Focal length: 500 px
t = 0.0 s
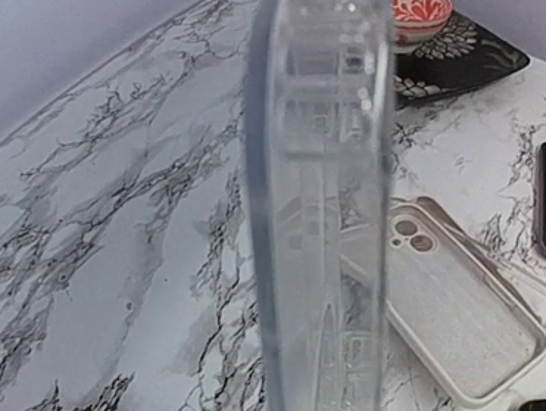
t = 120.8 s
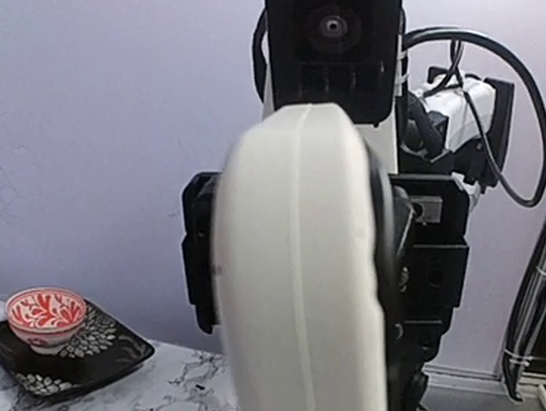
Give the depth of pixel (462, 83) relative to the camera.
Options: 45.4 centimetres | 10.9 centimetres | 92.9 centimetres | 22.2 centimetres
45.4 centimetres
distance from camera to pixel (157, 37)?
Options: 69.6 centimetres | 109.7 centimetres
69.6 centimetres
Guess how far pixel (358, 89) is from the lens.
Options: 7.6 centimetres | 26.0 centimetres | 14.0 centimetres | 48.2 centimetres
14.0 centimetres
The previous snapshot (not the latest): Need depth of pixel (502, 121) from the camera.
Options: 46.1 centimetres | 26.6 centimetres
46.1 centimetres
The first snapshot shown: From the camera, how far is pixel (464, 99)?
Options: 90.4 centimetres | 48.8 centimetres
48.8 centimetres
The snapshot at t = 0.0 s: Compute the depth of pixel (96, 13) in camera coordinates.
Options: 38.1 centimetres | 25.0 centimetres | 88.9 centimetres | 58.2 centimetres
58.2 centimetres
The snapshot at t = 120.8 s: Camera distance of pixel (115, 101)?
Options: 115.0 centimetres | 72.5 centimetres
72.5 centimetres
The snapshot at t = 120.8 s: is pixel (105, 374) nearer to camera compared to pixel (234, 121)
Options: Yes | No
Yes
